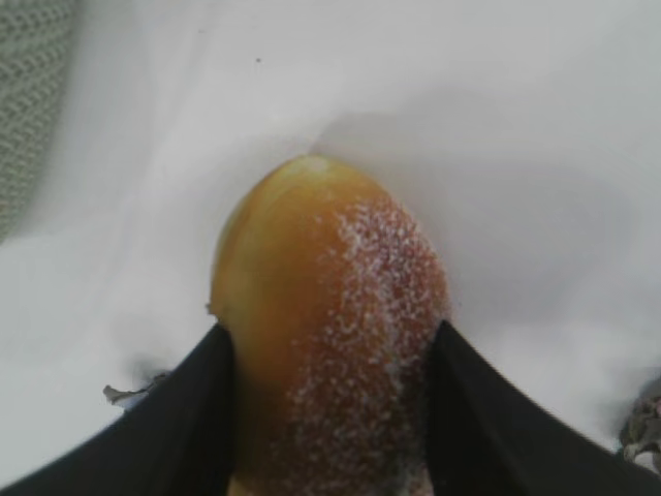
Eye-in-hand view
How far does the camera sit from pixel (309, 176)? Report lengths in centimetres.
10.0 cm

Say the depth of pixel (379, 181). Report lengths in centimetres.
12.8 cm

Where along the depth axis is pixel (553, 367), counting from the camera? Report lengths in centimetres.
13.7 cm

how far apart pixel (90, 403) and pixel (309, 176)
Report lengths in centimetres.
14.0 cm

